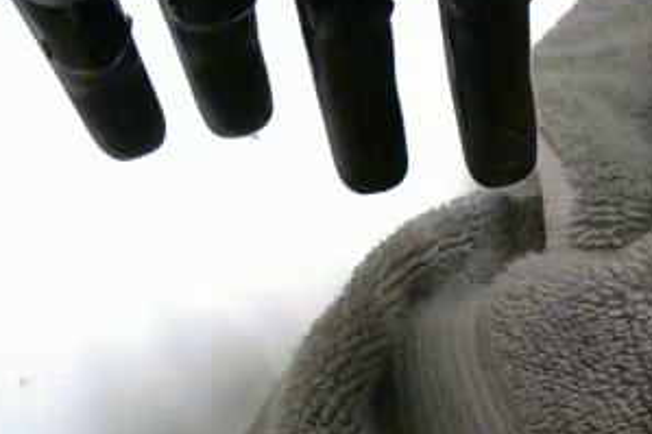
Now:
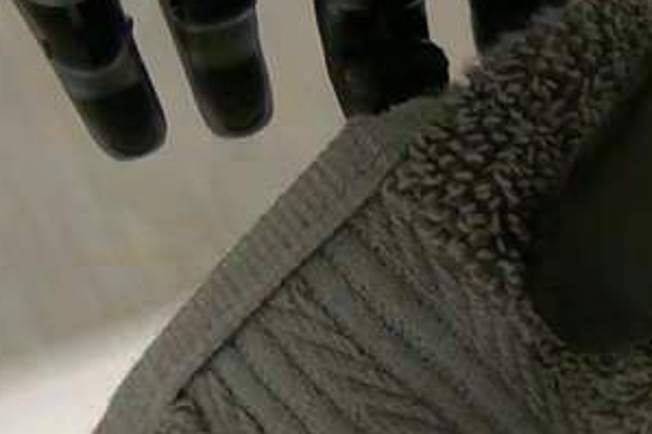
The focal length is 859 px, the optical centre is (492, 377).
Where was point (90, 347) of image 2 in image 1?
out of view
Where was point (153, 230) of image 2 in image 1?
out of view
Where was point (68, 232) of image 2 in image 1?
out of view
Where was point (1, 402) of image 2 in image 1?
out of view
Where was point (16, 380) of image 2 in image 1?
out of view
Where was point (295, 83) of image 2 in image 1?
out of view
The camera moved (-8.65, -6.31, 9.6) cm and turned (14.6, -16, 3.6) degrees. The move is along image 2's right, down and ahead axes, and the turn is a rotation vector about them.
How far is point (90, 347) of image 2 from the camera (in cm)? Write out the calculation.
Match in image 1: out of view, so can't triangulate
Depth by eye ≈ 63.0 cm
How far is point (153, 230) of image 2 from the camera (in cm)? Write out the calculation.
Match in image 1: out of view, so can't triangulate
Depth by eye ≈ 61.2 cm
